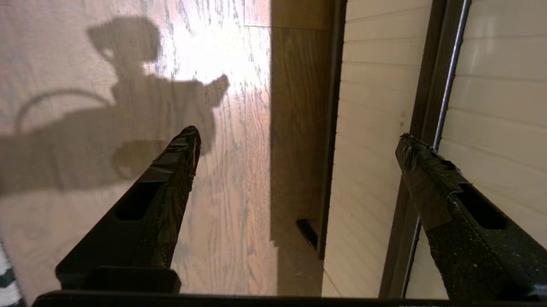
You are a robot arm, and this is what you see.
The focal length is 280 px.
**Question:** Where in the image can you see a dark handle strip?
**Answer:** (431, 85)

